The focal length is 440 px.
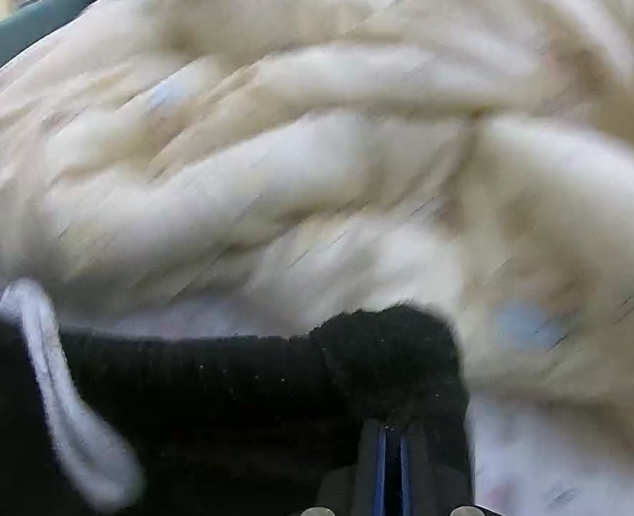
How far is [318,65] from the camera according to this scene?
24.6cm

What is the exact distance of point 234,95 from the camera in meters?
0.25

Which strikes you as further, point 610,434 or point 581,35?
point 581,35

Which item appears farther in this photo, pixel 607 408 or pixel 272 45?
pixel 272 45

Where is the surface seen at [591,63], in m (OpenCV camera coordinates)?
(0.160, -0.128, 0.216)

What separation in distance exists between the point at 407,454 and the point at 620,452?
15.6 centimetres

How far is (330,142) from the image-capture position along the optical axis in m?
0.24

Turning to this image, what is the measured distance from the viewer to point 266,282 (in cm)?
25.5

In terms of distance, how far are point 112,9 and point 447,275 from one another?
35.8 cm

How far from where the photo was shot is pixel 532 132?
0.658ft

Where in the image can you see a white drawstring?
(61, 409)

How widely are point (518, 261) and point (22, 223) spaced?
283 millimetres

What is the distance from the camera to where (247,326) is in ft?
0.83

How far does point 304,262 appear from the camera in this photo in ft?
0.79

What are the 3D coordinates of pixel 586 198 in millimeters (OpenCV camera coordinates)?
(115, -30, 166)

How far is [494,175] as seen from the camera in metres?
0.21

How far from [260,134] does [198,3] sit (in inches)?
7.27

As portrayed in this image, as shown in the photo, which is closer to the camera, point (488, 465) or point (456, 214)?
point (488, 465)
